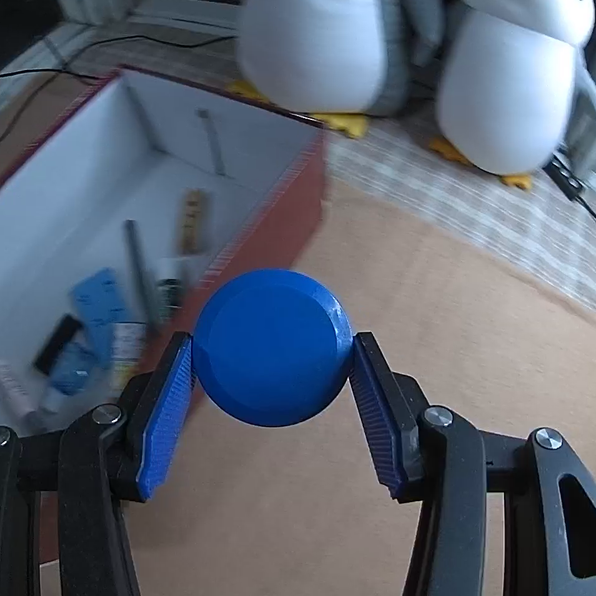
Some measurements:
<question>What is the distance between the camera and the round blue disc, in metres?</question>
<answer>0.109</answer>
<question>What does the round blue disc measure across, in metres?</question>
<answer>0.047</answer>
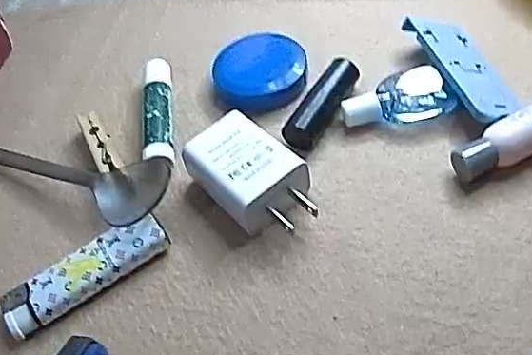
<question>What is the distance between the camera and the white adapter, in metres?</question>
<answer>0.247</answer>
<question>What does the white adapter measure across, in metres?</question>
<answer>0.052</answer>
